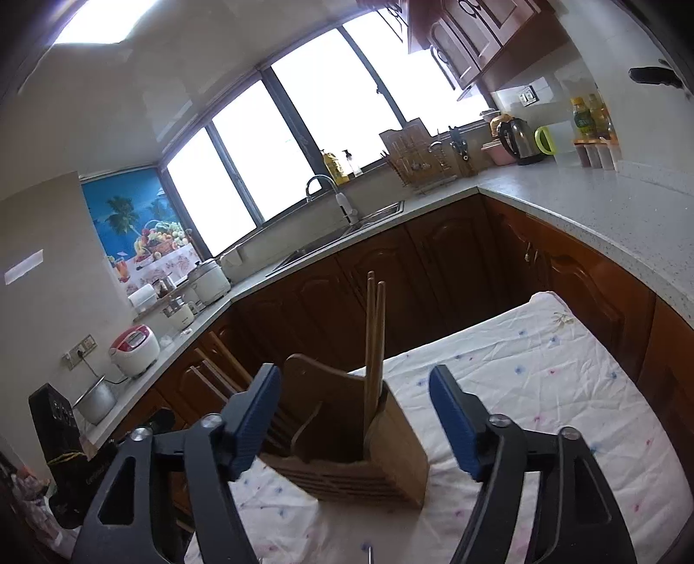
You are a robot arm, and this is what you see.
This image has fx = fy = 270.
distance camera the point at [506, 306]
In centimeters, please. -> 117.9 cm
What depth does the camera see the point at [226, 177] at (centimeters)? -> 185.5 cm
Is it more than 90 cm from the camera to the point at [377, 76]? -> yep
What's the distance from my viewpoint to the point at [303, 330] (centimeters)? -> 145.8 cm
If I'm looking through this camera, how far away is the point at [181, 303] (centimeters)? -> 143.9 cm
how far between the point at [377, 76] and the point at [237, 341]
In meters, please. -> 1.937 m
